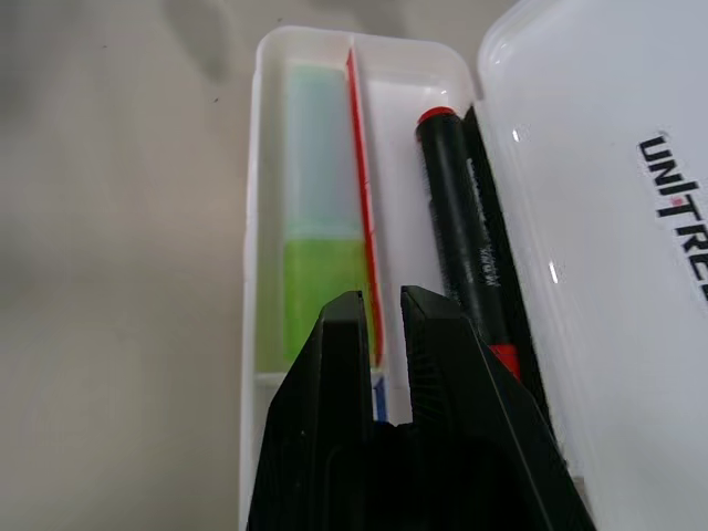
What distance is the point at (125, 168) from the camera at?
156 millimeters.

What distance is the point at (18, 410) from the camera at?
122 millimeters.

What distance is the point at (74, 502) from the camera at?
115 millimeters.

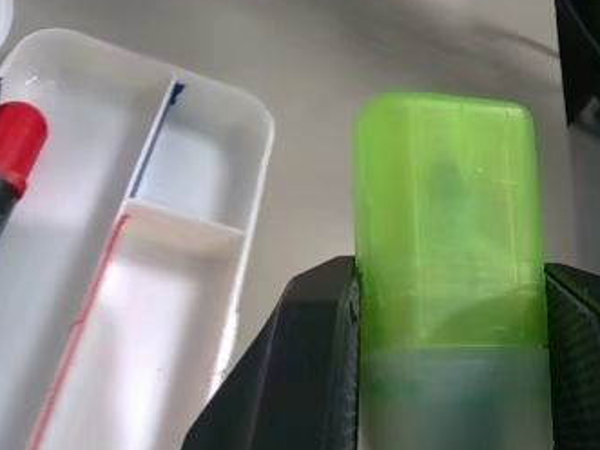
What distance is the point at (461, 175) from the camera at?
93 millimeters.

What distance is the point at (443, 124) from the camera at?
95 millimeters.

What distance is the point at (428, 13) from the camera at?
338 millimeters.

